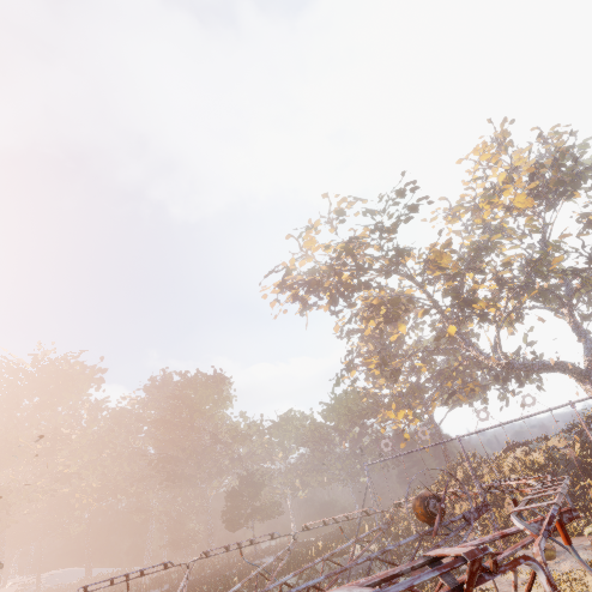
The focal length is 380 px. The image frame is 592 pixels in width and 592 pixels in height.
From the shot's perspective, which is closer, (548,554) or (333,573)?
(333,573)

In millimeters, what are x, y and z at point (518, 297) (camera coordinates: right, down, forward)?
(19216, 194, 32795)

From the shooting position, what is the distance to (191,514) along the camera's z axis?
60.7 meters

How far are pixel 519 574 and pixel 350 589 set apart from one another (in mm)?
21189

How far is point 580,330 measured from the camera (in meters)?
33.9

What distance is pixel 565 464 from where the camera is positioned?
79.5 feet

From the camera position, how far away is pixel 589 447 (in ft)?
82.7

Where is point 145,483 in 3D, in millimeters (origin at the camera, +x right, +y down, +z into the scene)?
(-28904, 36280, 74258)

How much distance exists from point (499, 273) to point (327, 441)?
133 ft

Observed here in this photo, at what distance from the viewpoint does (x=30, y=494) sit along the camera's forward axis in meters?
51.7

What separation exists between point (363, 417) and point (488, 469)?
23601mm

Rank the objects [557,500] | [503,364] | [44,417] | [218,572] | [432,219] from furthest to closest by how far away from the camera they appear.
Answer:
[44,417] > [218,572] > [432,219] > [503,364] > [557,500]

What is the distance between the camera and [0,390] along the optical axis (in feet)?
191

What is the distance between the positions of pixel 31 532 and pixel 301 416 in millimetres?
53014

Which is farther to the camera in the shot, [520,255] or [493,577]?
[520,255]

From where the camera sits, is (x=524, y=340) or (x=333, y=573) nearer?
(x=333, y=573)

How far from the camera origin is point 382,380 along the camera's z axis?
178ft

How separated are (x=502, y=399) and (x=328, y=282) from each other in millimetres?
26424

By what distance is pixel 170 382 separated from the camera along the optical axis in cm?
7967

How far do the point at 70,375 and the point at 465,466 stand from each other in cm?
6008

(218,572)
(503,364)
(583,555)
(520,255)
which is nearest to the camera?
(583,555)

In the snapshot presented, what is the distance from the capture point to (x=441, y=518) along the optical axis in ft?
18.4

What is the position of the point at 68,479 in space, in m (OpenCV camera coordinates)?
(-33.29, 27.11, 56.73)
